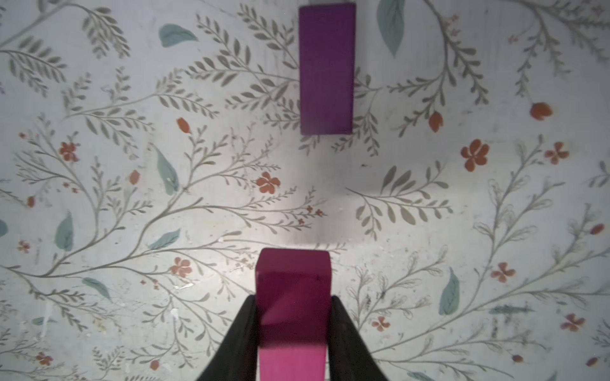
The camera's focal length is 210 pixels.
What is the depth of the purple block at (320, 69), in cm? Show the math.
Physical span ≈ 2.9 cm
Opposite edges: (299, 69), (354, 69)
Apparent span = 354 - 299 = 55 px
Depth = focal length · physical span / apparent span = 210 · 2.9 / 55 = 11.1 cm
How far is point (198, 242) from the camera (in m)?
0.155
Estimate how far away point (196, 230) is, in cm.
15.3
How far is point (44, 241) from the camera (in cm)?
16.4
